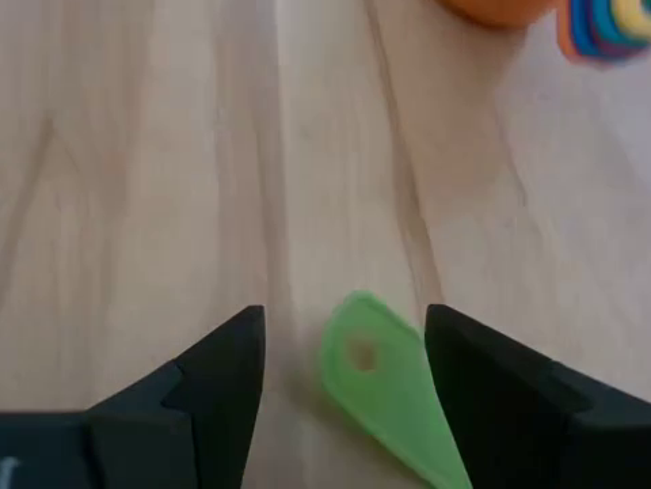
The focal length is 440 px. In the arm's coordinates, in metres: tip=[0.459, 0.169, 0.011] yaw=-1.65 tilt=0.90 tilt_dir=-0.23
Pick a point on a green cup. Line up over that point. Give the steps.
Green cup: at (388, 387)
Where the gripper would land: (333, 335)
Error right in the image: about 0.015 m
Error up in the image: about -0.012 m
Image right, in the arm's axes = (cos(yaw), sin(yaw)) = (cos(-1.65), sin(-1.65)) = (-0.079, -0.997)
Image up, in the arm's axes = (-sin(yaw), cos(yaw)) = (0.997, -0.079)
Move = error right * image right + error up * image up = 0.015 * (-0.079, -0.997) + (-0.012) * (0.997, -0.079) = (-0.013, -0.014) m
Target = tip + move = (0.459, 0.169) + (-0.013, -0.014) = (0.446, 0.155) m
Length of the move = sqrt((-0.013)^2 + (-0.014)^2) = 0.019 m
Lined up to begin with (within 0.02 m)? 0.019 < 0.02, so yes
